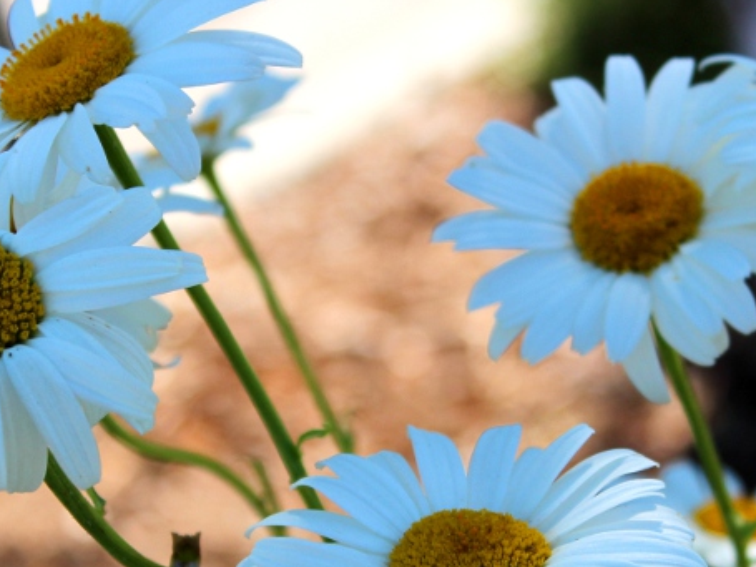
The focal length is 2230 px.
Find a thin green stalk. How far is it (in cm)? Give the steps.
Position in the image: (220, 331)
Opposite edges: (100, 125), (319, 507)
Size in the image = √((319 − 100)² + (507 − 125)²) = 440 px
Physical size ≈ 7.5 cm
Distance from the camera = focal length × physical size ÷ size in the image = 2230 × 7.5 ÷ 440 = 38.0 cm
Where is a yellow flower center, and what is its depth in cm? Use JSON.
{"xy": [467, 561], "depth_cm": 33.1}
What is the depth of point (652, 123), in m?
0.415
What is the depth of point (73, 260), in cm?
34.0
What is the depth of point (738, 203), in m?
0.395
